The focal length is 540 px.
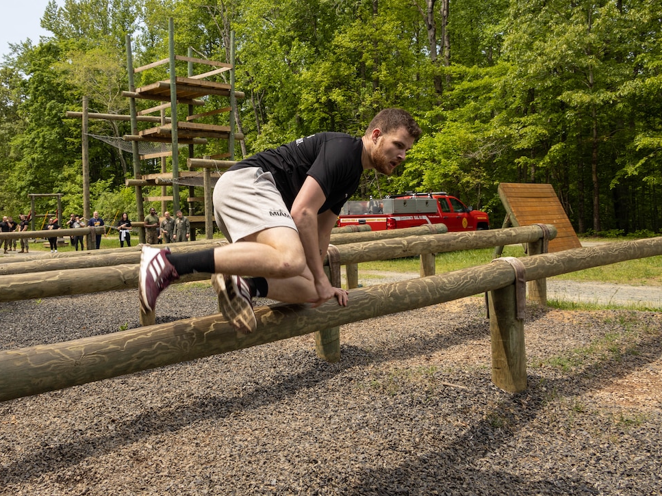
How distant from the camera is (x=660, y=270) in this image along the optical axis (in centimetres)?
1105

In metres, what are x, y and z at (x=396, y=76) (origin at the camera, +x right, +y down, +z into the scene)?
(3.26, -8.59, 26.98)

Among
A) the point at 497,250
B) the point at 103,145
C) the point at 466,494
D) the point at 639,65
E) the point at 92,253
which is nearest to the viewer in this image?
the point at 466,494

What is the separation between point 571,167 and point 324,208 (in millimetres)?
28698

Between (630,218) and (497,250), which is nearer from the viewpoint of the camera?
(497,250)

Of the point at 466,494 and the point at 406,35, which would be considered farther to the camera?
the point at 406,35

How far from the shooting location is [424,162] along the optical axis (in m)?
24.9

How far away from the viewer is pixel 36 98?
1670 inches

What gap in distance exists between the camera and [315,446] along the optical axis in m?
3.26

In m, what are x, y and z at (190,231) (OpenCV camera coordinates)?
(-4.51, -0.53, 17.15)

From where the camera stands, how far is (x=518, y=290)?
4019mm

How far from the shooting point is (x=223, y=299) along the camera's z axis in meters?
2.36

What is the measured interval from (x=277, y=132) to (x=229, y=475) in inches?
1144

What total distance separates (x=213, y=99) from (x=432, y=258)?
33.3m

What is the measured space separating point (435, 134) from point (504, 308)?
21.0 m

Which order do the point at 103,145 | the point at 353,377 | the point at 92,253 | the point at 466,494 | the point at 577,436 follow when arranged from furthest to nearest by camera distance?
the point at 103,145 → the point at 92,253 → the point at 353,377 → the point at 577,436 → the point at 466,494

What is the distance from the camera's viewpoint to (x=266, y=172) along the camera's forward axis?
9.33ft

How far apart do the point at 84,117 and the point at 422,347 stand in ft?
59.5

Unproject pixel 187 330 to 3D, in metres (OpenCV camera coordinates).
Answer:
(-0.61, 0.35, 2.27)

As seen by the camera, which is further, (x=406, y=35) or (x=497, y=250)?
(x=406, y=35)

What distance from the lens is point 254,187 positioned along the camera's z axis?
272 centimetres

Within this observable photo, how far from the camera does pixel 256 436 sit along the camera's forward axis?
344 centimetres

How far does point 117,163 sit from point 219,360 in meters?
45.6
